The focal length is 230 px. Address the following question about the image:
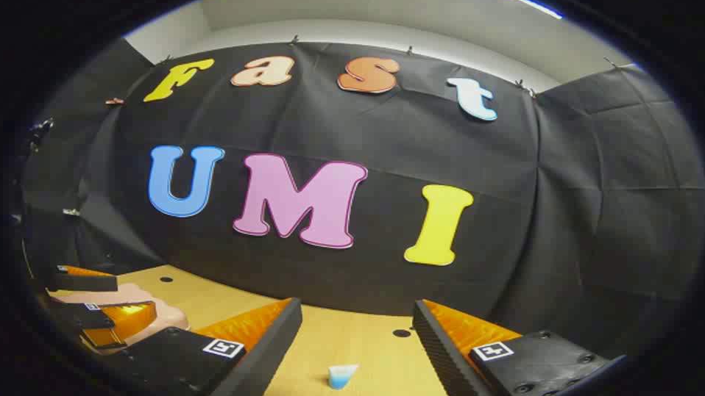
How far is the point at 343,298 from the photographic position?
648 mm

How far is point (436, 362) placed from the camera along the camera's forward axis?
7.3cm

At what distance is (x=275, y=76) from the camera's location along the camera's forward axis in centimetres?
64.4

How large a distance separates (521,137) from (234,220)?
3.603ft

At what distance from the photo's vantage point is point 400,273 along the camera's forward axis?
25.17 inches

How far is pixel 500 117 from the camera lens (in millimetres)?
634

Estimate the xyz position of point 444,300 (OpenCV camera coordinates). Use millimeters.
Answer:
(320, 388, 638)

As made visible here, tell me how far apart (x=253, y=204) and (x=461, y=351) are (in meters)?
0.666

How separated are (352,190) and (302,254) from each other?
0.862 feet

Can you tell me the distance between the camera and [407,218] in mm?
633

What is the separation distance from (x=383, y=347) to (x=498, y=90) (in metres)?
1.147

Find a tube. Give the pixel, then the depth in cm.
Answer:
(340, 376), 26.3 cm

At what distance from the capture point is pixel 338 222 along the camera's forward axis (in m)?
0.628

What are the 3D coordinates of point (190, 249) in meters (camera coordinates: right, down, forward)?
(-0.611, 0.191, 0.641)

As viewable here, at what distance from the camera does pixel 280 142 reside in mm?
633
